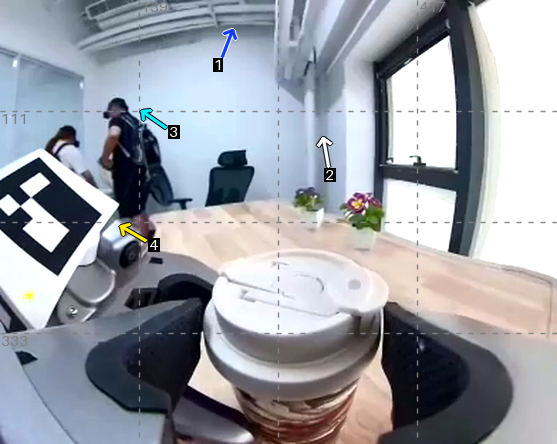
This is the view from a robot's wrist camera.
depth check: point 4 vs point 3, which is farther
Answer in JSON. {"value": "point 3"}
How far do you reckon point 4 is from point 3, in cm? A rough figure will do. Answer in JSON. {"value_cm": 322}
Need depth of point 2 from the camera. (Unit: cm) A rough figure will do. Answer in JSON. {"value_cm": 224}
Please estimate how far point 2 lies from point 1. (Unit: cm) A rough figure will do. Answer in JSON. {"value_cm": 192}
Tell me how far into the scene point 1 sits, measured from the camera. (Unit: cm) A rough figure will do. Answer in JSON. {"value_cm": 214}
